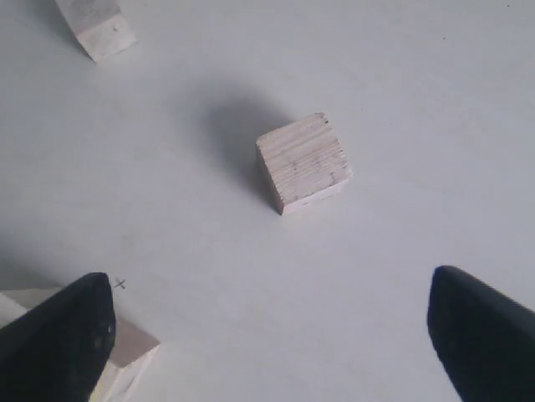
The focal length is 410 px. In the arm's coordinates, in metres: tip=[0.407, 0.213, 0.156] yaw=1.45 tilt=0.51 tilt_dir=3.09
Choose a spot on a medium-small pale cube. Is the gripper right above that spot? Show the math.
Medium-small pale cube: at (303, 163)
Where the gripper would land: (272, 269)
Gap right in the image: about 0.020 m
Gap up in the image: about 0.069 m
Image right, in the arm's axes = (cos(yaw), sin(yaw)) = (cos(1.45), sin(1.45)) = (0.121, 0.993)
Image up, in the arm's axes = (-sin(yaw), cos(yaw)) = (-0.993, 0.121)
Move = gap right * image right + gap up * image up = 0.020 * (0.121, 0.993) + 0.069 * (-0.993, 0.121) = (-0.066, 0.028) m
New position = tip + move = (0.407, 0.213) + (-0.066, 0.028) = (0.341, 0.241) m
Distance to move = sqrt((-0.066)^2 + 0.028^2) = 0.072 m
Lined up (within 0.02 m)? 0.072 >= 0.02, so no
